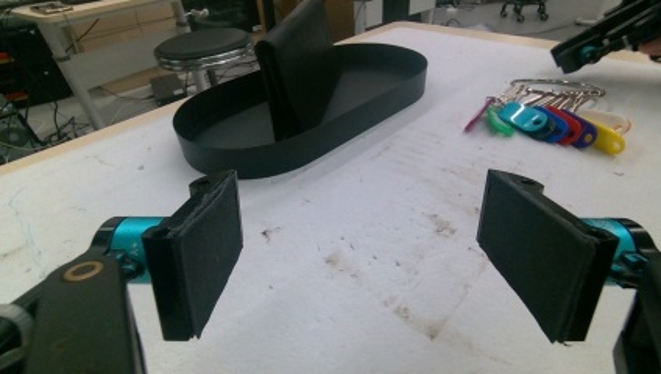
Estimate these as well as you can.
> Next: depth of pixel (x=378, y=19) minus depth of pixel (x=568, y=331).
~2.100 m
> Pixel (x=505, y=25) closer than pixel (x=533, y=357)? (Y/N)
N
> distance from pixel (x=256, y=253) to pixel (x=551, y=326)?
~0.170 m
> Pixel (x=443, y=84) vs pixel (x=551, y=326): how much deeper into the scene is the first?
~0.325 m
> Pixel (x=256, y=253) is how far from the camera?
~0.215 m
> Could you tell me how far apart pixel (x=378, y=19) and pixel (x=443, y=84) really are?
~2.021 m
